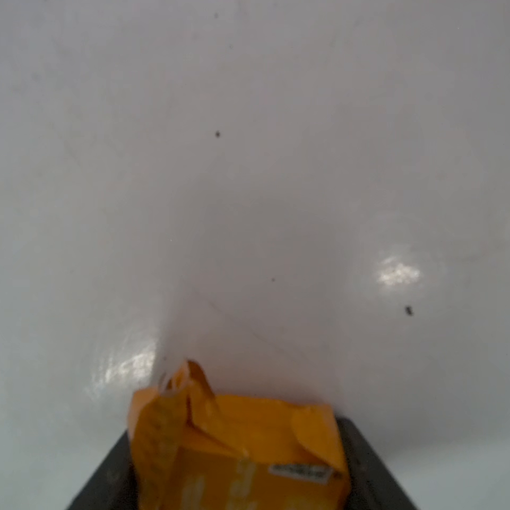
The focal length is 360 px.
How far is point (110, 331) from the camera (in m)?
0.093
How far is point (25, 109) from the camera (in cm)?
7.8
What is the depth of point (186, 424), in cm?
7.7
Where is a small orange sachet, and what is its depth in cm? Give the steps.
Pixel: (241, 471)
Edge pixels: (134, 466), (346, 466)
Size in the image = 346 − 134 = 212 px
Actual size ≈ 4.5 cm
Depth = focal length × actual size / size in the image = 360 × 4.5 / 212 = 7.6 cm
